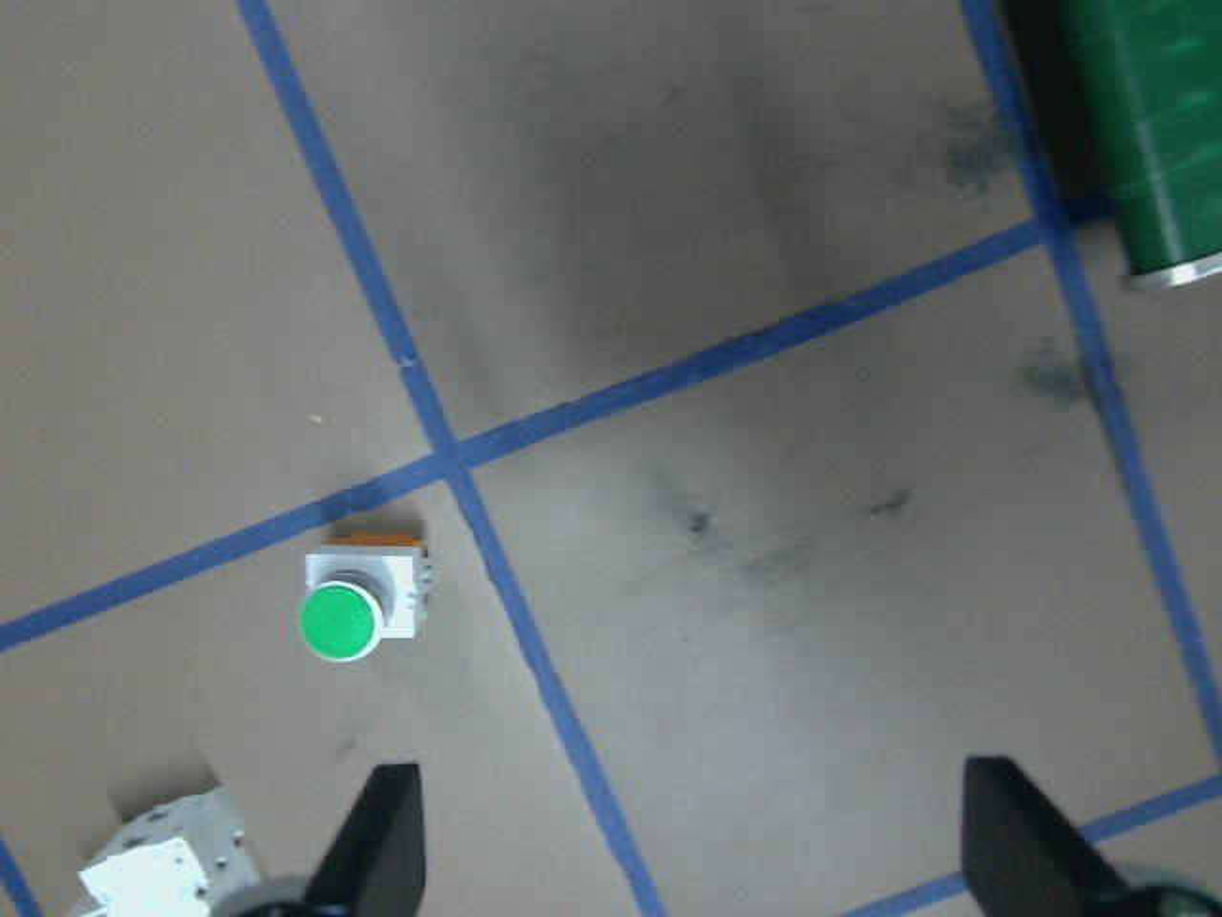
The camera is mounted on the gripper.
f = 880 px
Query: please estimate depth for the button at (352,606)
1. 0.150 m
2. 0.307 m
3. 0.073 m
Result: 2. 0.307 m
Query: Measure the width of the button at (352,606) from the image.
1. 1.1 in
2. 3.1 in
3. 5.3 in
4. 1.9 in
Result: 1. 1.1 in
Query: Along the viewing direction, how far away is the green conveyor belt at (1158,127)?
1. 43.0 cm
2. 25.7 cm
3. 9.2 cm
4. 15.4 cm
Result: 2. 25.7 cm
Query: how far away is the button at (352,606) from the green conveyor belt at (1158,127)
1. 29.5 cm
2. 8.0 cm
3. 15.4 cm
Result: 1. 29.5 cm
